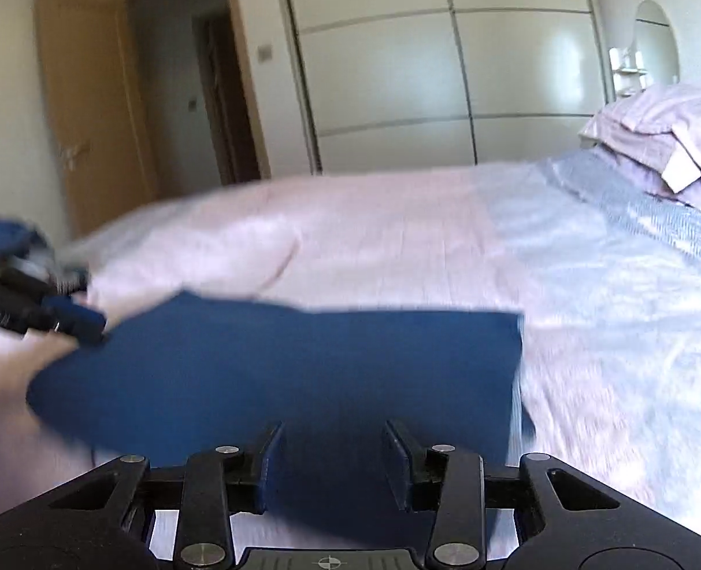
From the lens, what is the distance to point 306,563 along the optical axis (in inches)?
2.03

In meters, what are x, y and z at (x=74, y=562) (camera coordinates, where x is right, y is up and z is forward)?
(-0.039, -0.039, 0.042)

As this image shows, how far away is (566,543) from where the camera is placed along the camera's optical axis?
0.051 m

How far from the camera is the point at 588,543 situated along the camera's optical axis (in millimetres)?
50

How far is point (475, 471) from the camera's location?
0.080 metres

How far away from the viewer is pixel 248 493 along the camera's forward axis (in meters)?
0.083

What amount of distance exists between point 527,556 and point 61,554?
69mm

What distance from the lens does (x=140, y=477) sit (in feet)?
0.237

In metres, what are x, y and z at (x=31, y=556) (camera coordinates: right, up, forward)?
(-0.047, -0.039, 0.041)

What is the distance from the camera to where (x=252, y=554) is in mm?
53

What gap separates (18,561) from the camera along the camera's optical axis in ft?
0.127

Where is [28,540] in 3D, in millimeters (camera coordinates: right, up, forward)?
(-50, -38, 44)

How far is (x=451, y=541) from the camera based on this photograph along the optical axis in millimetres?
57
